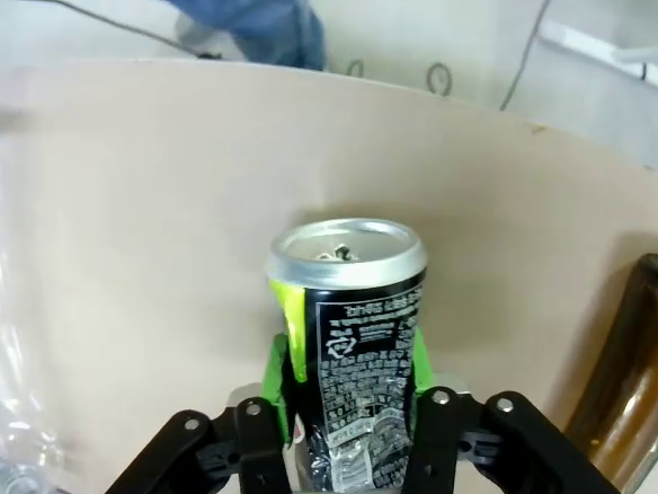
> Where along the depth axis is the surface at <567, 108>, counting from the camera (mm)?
669 mm.
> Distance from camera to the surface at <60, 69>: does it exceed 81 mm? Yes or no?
Yes.
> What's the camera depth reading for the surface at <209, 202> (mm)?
133 mm.
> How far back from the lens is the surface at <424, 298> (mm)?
140 mm.
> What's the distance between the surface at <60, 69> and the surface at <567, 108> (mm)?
809 mm.
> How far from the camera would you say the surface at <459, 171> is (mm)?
125 mm.
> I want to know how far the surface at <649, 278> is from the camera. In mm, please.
114 mm.
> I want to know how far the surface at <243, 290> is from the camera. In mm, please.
142 mm.
